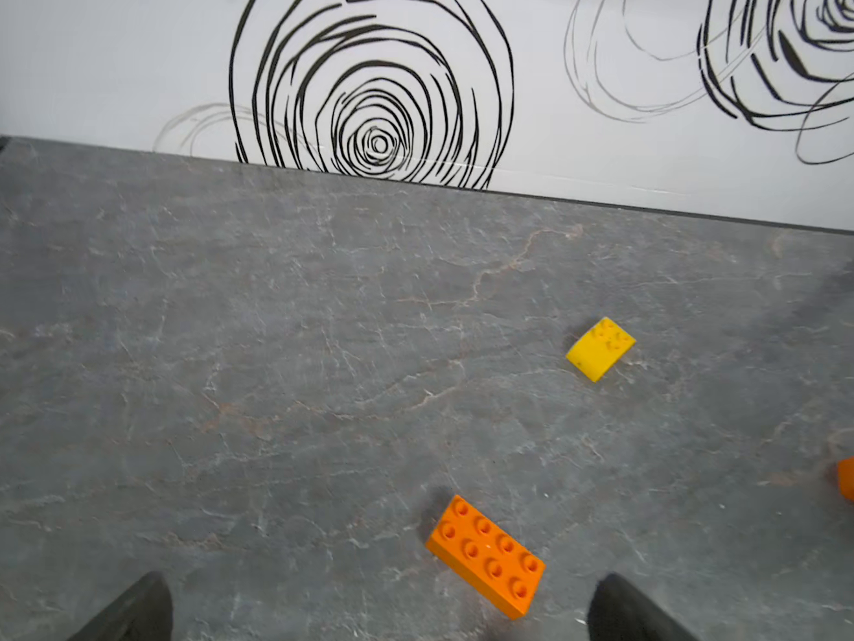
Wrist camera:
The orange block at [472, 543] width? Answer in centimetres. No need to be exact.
Around 3 cm across.
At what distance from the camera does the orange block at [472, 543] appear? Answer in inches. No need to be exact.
Maybe 10 in.
